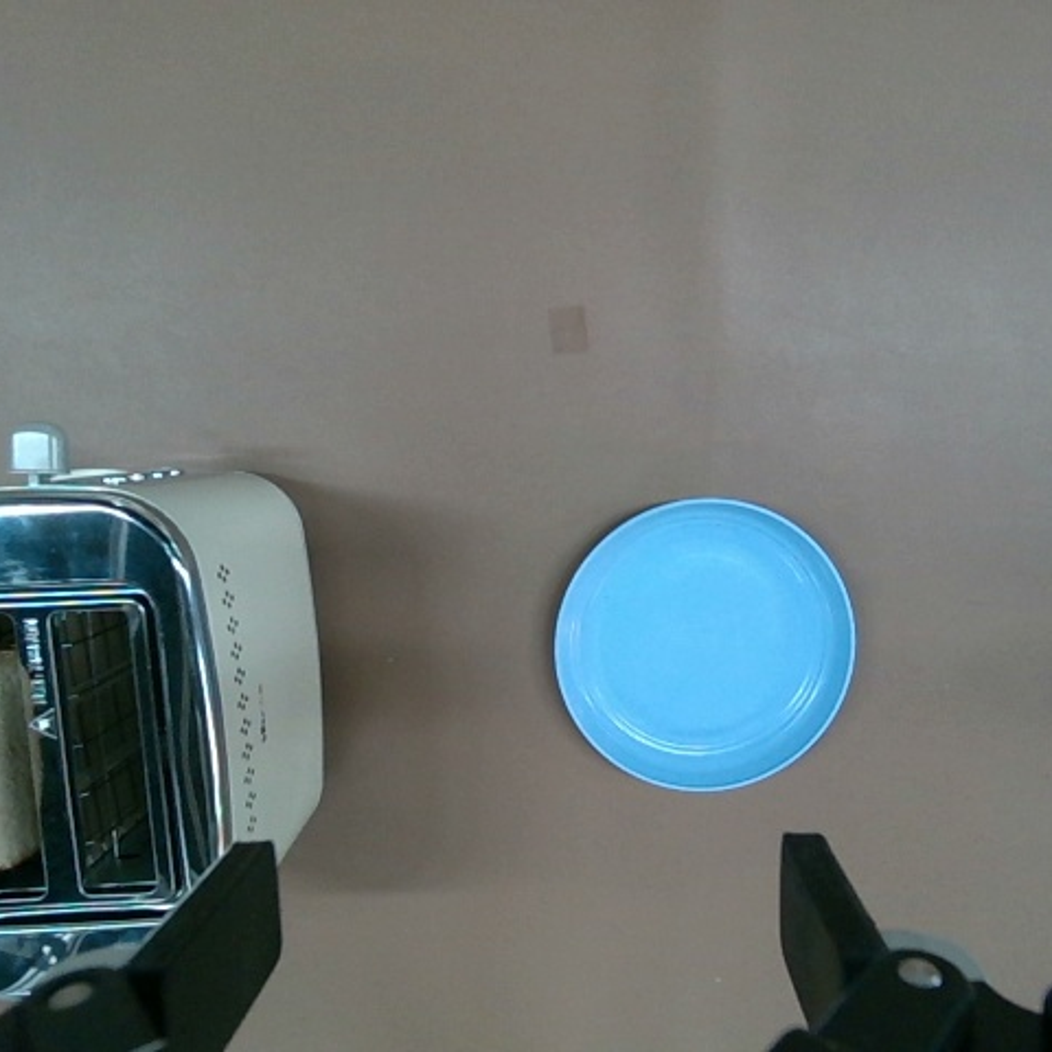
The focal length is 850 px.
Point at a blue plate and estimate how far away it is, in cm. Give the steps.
Location: (706, 623)
Edge pixels: (555, 644), (853, 644)
Span in the image = 853 - 555 = 298 px
Physical span ≈ 19.8 cm
Distance = focal length × physical span / span in the image = 850 × 19.8 / 298 = 56.5 cm
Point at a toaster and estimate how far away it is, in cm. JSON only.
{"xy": [147, 592], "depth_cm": 38.3}
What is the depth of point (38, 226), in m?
0.53
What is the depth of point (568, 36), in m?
0.53
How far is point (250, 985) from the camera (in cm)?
13.8
